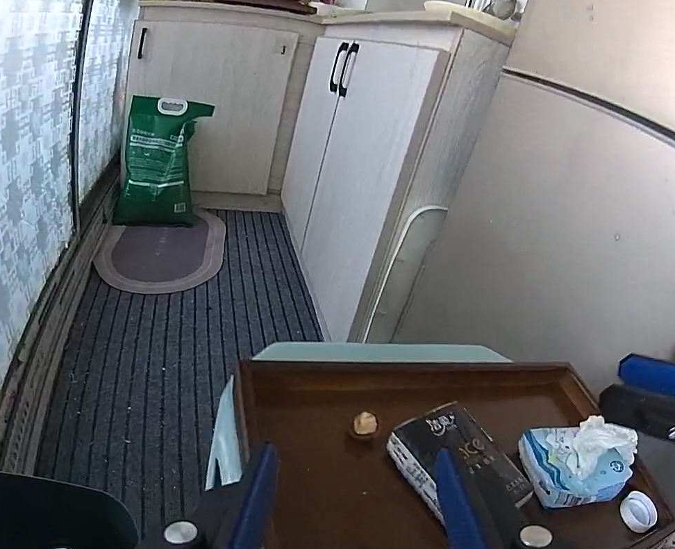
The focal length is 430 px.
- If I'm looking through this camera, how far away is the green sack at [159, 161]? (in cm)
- 122.8 cm
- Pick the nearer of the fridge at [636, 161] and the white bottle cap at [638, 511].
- the white bottle cap
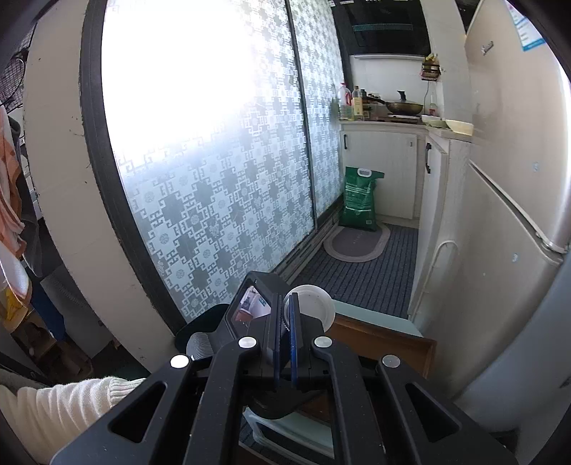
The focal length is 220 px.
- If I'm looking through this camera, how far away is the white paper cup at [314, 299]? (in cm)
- 13.1 cm
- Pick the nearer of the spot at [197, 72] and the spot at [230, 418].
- the spot at [230, 418]
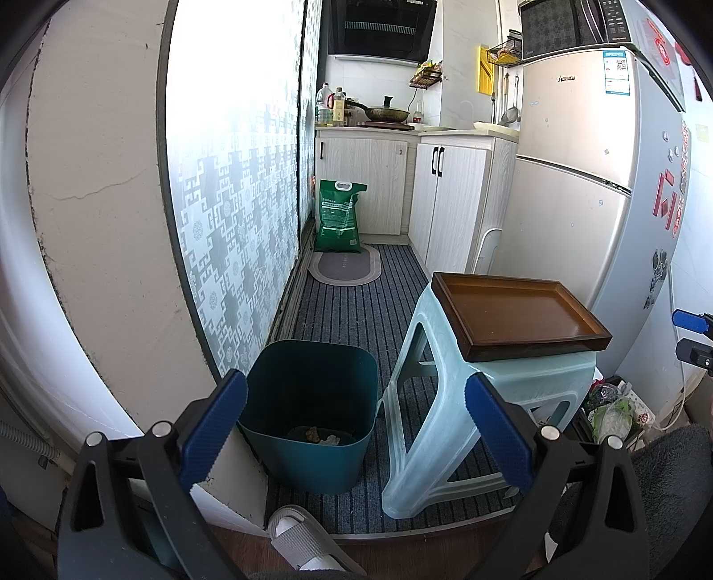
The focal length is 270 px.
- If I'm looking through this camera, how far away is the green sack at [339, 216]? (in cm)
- 150.7 cm
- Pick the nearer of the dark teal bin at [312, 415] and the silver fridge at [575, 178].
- the silver fridge
